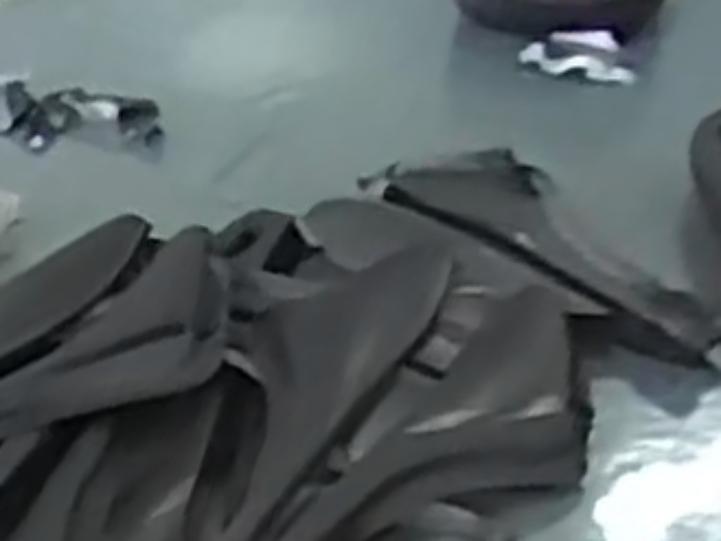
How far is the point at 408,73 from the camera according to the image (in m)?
1.14

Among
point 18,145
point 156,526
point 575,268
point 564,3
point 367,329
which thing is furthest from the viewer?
point 564,3

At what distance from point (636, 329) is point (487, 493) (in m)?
0.15

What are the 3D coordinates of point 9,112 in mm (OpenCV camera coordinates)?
(-225, -101, 935)

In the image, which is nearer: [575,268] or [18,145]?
[575,268]

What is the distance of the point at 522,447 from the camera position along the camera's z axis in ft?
2.06

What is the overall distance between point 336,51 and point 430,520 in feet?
1.90

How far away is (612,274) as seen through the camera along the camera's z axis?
0.77 meters

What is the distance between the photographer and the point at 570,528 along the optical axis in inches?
24.82

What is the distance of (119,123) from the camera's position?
0.92 m

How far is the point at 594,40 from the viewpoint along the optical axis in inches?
39.88

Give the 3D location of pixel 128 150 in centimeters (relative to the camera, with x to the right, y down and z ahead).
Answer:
(-14.9, -7.7, 93.7)

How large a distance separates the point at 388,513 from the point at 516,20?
20.48 inches

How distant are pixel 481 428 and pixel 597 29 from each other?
47.1cm

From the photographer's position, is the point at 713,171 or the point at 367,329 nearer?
the point at 367,329

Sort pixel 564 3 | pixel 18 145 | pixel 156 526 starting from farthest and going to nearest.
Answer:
pixel 564 3 > pixel 18 145 > pixel 156 526

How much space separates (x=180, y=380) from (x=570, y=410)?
0.17m

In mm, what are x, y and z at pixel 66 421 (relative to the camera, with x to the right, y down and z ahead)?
(-127, 65, 624)

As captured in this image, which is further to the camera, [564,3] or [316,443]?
[564,3]

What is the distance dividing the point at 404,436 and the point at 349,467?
0.03m

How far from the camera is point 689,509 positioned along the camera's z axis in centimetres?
71.7

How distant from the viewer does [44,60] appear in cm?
114.1

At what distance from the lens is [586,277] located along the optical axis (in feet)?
2.50
